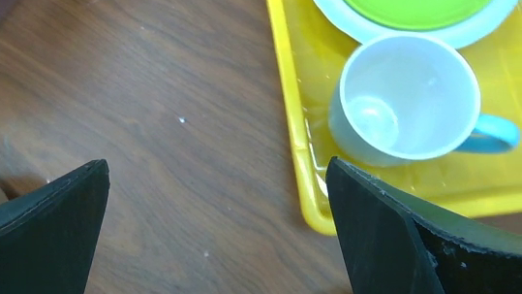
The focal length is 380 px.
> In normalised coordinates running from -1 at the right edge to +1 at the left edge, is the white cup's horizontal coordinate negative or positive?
negative
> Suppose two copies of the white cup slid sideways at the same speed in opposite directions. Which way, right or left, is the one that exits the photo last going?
left
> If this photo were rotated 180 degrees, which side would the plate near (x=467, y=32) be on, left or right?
left
